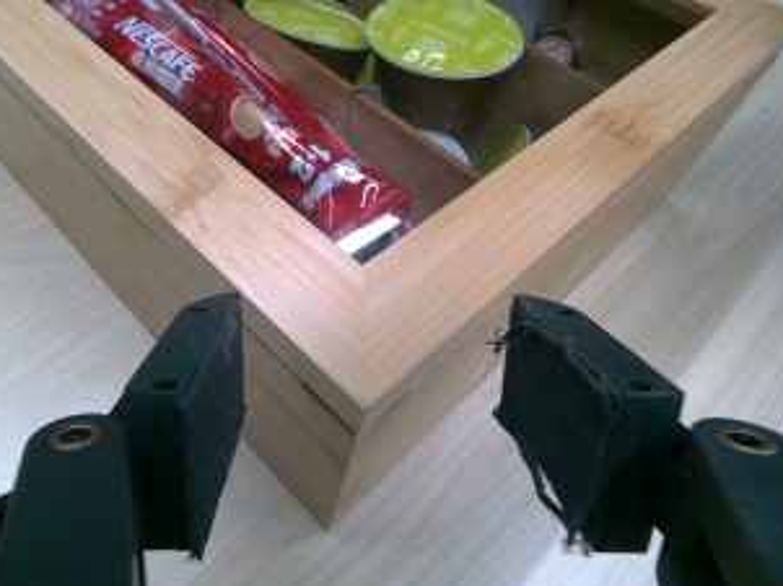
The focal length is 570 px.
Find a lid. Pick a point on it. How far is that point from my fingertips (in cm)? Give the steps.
Where the fingertips would meet: pixel (377, 348), depth ≈ 11.4 cm
Lid: pixel (442, 37), depth ≈ 18.4 cm
Forward = object depth - fingertip depth = 18.4 - 11.4 = 7.0 cm
Right of the fingertips ≈ 2.7 cm
Down from the fingertips ≈ -9.8 cm
Total distance = √(forward² + right² + down²) = √(7.0² + 2.7² + (-9.8)²) = 12.3 cm
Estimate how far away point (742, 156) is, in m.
0.292
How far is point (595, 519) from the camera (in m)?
0.077
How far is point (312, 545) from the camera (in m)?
0.169
